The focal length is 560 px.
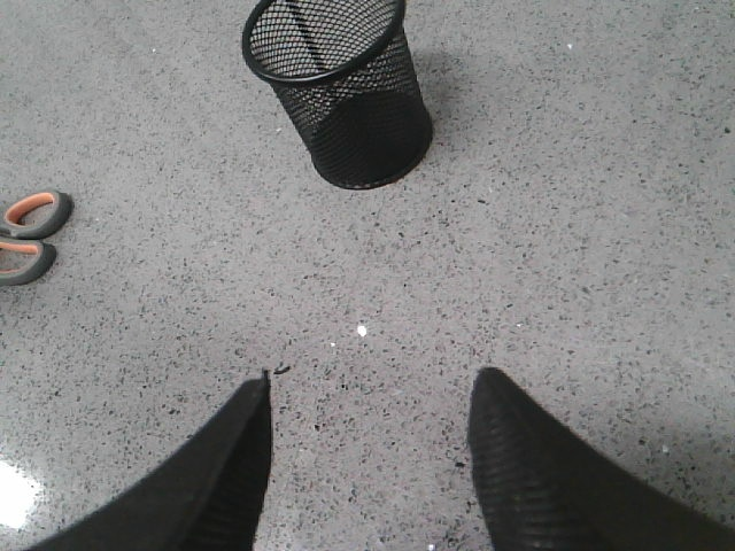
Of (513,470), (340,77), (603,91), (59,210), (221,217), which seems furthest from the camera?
(59,210)

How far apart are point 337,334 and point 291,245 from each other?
7.1 cm

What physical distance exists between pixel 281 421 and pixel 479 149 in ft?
0.645

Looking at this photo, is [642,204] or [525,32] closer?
[642,204]

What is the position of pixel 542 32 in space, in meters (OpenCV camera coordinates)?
(0.114, -0.154, 0.379)

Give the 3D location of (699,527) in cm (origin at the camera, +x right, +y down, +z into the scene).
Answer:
(3.6, 2.9, 6.2)

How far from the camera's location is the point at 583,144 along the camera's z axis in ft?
1.073

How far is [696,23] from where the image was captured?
0.347 meters

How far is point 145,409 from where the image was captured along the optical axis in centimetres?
32.1

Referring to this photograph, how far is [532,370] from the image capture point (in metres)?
0.273

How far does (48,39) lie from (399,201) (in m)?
0.423

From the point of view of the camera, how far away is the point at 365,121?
311 mm

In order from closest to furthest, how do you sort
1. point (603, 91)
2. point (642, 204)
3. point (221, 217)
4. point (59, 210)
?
point (642, 204)
point (603, 91)
point (221, 217)
point (59, 210)

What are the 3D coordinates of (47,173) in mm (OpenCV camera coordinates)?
(-255, -71, 447)

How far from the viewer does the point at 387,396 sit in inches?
11.26

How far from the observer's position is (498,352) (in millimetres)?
282

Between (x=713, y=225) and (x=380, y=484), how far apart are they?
20.8 cm

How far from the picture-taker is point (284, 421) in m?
0.294

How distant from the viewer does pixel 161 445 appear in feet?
1.006

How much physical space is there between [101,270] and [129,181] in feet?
0.242

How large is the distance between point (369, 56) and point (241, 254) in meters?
0.151

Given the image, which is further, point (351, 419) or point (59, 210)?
point (59, 210)

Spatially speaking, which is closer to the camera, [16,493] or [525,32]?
[16,493]
